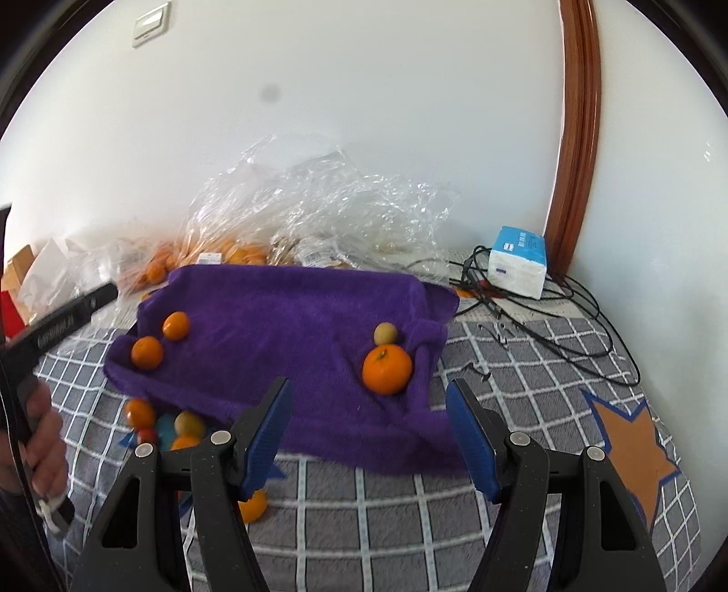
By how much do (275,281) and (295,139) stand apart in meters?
0.241

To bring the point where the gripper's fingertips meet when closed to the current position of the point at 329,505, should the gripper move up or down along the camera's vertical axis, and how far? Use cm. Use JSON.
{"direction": "down", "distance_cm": 10.1}

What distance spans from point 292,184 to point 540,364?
42.1 cm

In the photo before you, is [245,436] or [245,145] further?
[245,145]

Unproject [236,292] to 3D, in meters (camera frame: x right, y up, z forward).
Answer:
(-0.178, 0.023, 0.346)

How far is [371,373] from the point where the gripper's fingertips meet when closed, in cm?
9.6

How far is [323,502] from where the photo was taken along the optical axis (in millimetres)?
163

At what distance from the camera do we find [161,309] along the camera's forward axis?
0.289m

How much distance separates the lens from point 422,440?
174 millimetres

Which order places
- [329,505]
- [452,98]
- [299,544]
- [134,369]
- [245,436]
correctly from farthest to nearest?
[452,98]
[134,369]
[329,505]
[299,544]
[245,436]

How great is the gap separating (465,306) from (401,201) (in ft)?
0.531

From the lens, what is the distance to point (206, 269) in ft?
1.134

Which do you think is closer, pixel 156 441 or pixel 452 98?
pixel 156 441

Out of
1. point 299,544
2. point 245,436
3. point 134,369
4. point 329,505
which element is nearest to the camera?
point 245,436

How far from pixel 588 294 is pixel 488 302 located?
0.265 meters

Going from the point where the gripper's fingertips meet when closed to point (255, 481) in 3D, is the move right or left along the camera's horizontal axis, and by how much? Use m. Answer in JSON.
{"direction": "left", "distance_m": 0.032}

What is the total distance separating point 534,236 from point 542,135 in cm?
20.7

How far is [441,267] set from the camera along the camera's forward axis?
0.387m

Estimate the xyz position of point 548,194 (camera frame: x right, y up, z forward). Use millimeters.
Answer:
(359, 232, 447)

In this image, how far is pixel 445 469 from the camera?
180 mm

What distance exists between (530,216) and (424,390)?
1.511 ft

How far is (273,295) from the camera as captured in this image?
34.6 cm

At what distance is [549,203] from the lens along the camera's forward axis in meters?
0.458

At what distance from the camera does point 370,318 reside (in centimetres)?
31.7

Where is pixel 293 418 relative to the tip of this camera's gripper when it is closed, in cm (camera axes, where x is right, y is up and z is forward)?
(-5.4, -3.9, 5.2)

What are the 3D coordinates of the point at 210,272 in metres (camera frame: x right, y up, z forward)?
(-0.223, 0.053, 0.346)

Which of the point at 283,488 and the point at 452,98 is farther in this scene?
the point at 452,98
